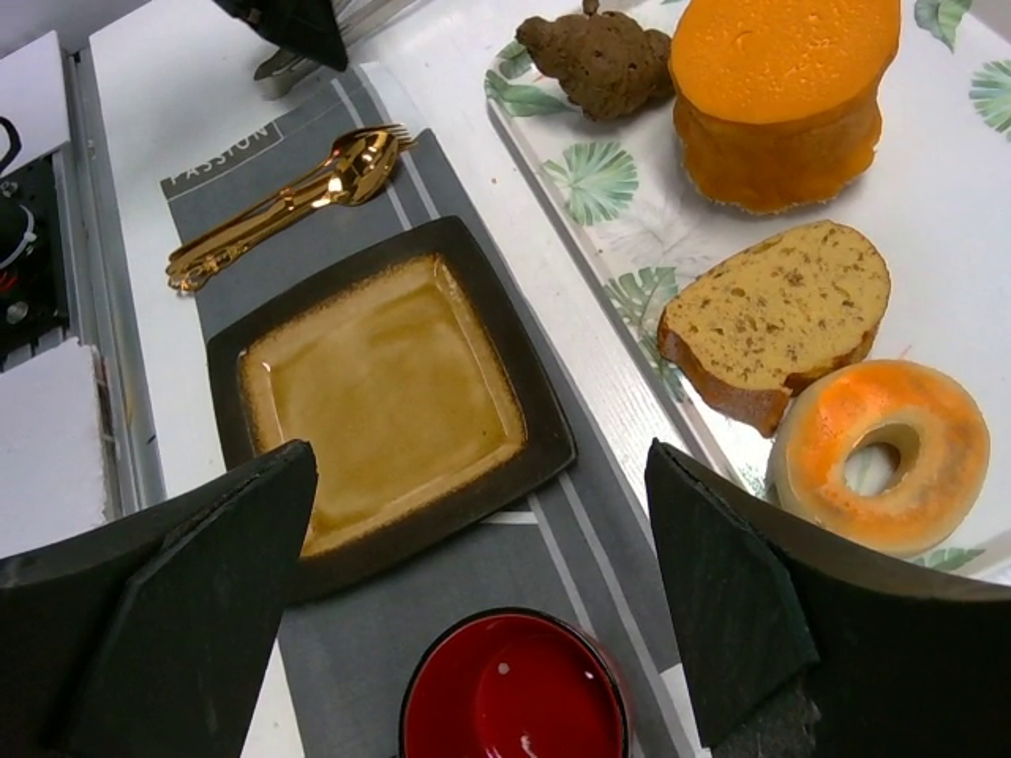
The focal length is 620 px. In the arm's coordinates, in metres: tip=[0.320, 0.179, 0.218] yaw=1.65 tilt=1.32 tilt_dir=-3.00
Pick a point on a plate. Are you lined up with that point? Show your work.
Plate: at (395, 359)
Where the gripper would land if it went straight down: (573, 573)
Offset right in the image ≈ -0.108 m
Offset up in the image ≈ 0.133 m
Image right, in the arm's axes = (cos(yaw), sin(yaw)) = (cos(1.65), sin(1.65)) = (-0.079, 0.997)
Image up, in the arm's axes = (-sin(yaw), cos(yaw)) = (-0.997, -0.079)
Move = offset right × image right + offset up × image up = -0.108 × (-0.079, 0.997) + 0.133 × (-0.997, -0.079) = (-0.124, -0.118) m
Target = tip + move = (0.320, 0.179) + (-0.124, -0.118) = (0.196, 0.061) m
Distance to move = √((-0.124)² + (-0.118)²) = 0.171 m
Lined up (within 0.02 m)? 0.171 ≥ 0.02, so no
